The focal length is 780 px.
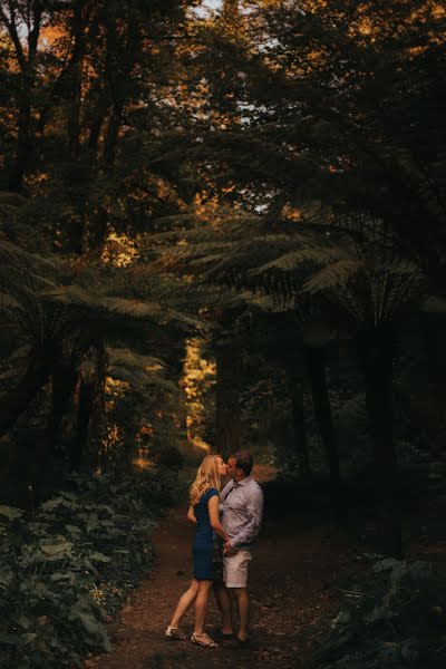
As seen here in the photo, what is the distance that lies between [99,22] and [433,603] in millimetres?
12085

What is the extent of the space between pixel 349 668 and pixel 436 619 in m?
0.56

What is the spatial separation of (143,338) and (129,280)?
1218mm

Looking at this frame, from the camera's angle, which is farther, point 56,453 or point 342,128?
point 56,453

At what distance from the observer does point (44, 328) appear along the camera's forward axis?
393 inches

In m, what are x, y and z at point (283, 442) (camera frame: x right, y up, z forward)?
(1.51, -2.67, 19.38)

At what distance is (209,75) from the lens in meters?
4.14

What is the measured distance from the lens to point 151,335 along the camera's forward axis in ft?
35.4

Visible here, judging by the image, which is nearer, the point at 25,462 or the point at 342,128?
the point at 342,128

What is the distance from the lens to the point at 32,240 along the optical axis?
35.8 ft

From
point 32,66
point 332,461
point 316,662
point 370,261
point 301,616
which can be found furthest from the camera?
point 32,66

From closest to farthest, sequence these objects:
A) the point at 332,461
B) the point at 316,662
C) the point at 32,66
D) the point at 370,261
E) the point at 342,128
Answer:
the point at 342,128 < the point at 316,662 < the point at 370,261 < the point at 332,461 < the point at 32,66

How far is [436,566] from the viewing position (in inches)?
267

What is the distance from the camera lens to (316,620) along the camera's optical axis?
22.9 ft

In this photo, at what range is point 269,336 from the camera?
1188 centimetres

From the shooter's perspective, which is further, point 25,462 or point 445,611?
point 25,462

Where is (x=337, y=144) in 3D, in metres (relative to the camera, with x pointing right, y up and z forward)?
(0.57, 0.95, 3.91)

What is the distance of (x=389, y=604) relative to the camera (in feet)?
15.3

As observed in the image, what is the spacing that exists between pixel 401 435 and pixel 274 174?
11.1 metres

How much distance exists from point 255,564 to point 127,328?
3.48 meters

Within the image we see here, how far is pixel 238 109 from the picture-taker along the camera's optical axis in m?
9.73

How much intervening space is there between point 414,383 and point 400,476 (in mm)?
1573

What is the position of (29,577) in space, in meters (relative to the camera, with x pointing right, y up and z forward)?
(-1.49, -1.87, 6.03)
